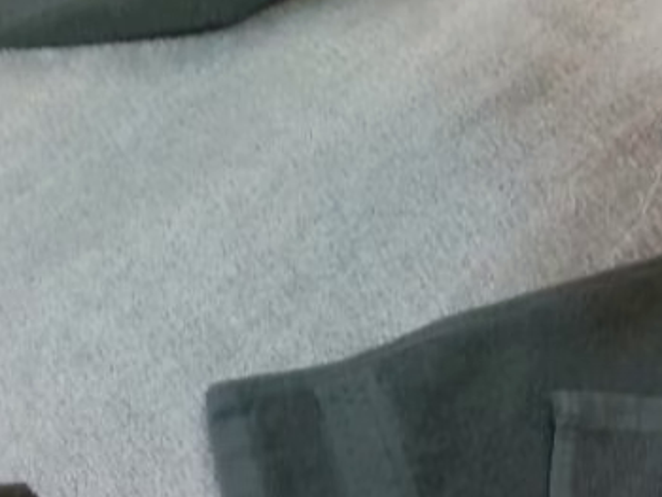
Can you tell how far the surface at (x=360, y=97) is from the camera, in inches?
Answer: 20.2 in
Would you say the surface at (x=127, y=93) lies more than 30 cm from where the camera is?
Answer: Yes
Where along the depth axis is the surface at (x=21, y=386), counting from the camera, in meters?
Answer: 0.435 m
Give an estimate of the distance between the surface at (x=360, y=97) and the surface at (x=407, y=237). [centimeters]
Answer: 7.8 cm
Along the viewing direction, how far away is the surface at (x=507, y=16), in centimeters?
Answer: 53.6 cm
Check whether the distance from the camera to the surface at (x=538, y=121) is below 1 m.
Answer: Yes
